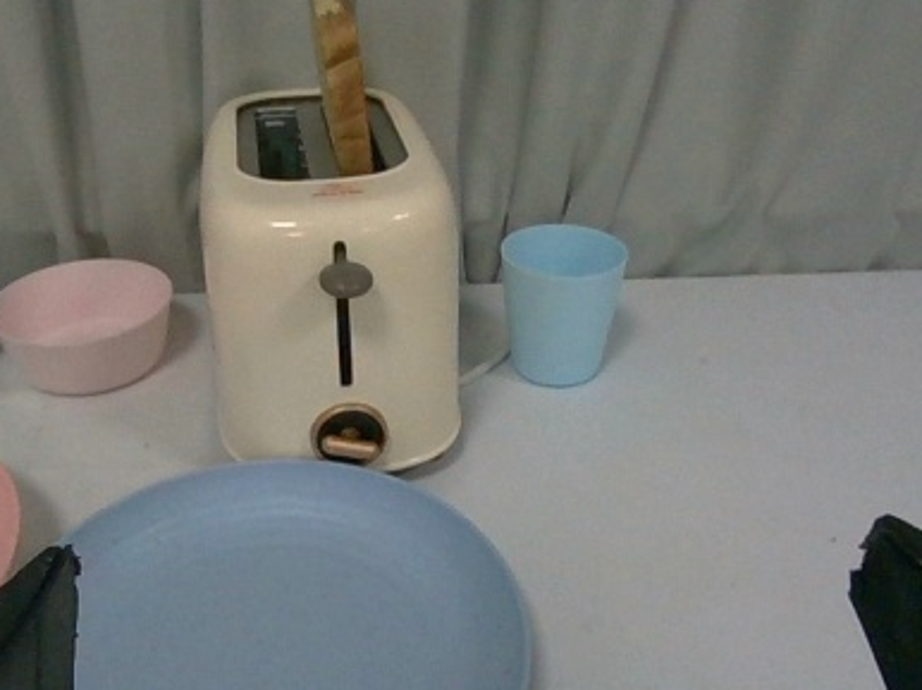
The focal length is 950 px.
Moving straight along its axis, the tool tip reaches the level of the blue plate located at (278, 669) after 20.5 centimetres.
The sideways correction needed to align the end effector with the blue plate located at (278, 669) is 3.9 centimetres left.
